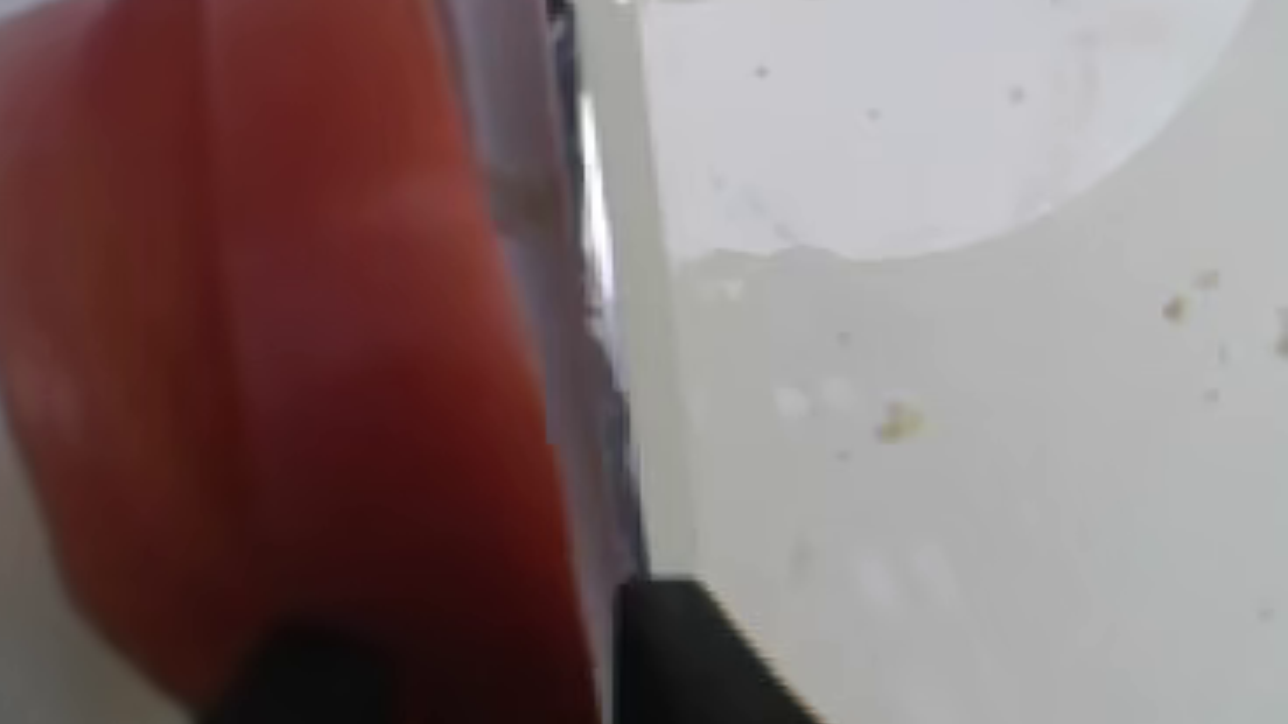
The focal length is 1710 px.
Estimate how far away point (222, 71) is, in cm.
10.5
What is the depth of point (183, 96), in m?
0.108
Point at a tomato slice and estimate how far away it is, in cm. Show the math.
Position in the image: (393, 396)
Endpoints: (250, 444), (539, 388)
Apparent size = √((539 − 250)² + (444 − 388)²) = 294 px
Actual size ≈ 1.7 cm
Depth = focal length × actual size ÷ apparent size = 1710 × 1.7 ÷ 294 = 9.9 cm
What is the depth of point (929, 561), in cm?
19.1
